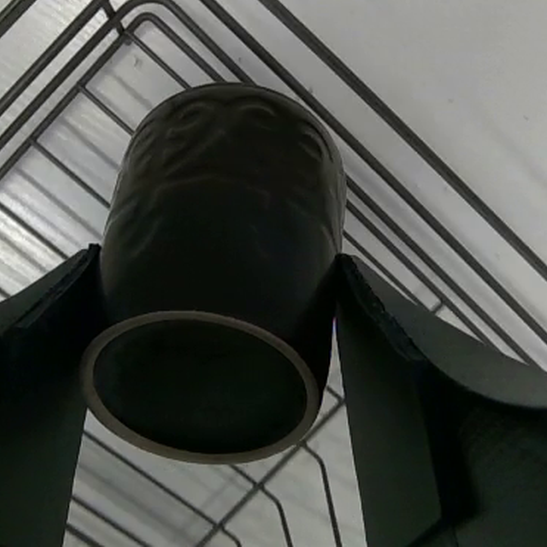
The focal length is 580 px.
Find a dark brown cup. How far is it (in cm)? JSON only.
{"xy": [205, 370], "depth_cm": 12.7}
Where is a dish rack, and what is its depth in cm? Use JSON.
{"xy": [15, 199], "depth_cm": 26.5}
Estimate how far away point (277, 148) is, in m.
0.14
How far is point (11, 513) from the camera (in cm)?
9.1
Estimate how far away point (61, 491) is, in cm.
11.5
